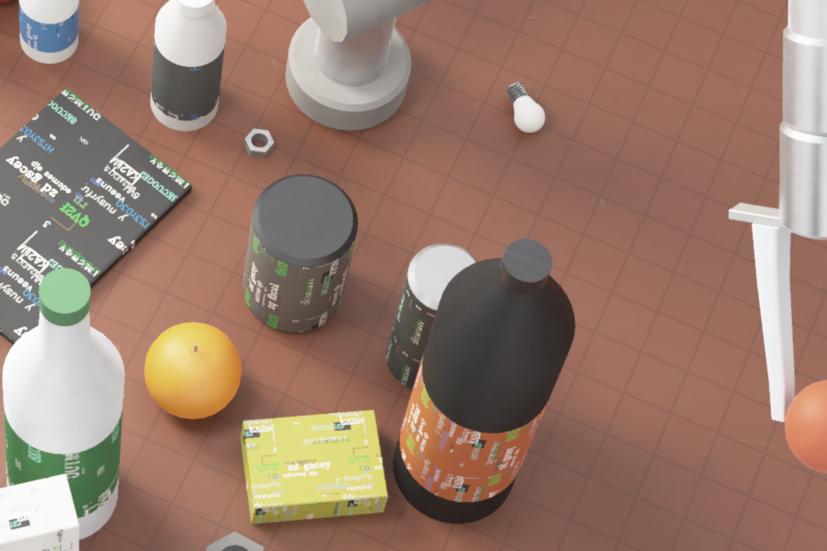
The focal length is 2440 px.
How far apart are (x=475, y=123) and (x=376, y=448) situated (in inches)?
11.97

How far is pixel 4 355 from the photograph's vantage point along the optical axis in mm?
1742

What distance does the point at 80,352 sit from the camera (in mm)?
1481

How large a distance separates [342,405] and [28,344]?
0.320m

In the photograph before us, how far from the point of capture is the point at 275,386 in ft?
5.767

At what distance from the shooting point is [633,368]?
70.96 inches

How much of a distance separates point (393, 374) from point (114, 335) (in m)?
0.203

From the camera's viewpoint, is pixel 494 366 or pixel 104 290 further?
pixel 104 290

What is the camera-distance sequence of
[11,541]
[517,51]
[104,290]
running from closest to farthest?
[11,541] → [104,290] → [517,51]

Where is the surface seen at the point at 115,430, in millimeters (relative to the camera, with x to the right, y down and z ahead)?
(-191, 100, 1570)

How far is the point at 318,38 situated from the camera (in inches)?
72.14

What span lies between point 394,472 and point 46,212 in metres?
0.320

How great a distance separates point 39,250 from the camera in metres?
1.773

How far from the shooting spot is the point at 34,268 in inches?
69.53

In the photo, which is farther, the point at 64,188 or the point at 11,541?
the point at 64,188

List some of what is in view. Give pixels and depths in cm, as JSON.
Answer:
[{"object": "nut", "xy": [262, 137], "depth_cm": 184.8}, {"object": "box", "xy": [313, 467], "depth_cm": 169.9}]

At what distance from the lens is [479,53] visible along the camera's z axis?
6.287 feet

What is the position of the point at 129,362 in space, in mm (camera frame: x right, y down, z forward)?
(-203, 63, 1751)
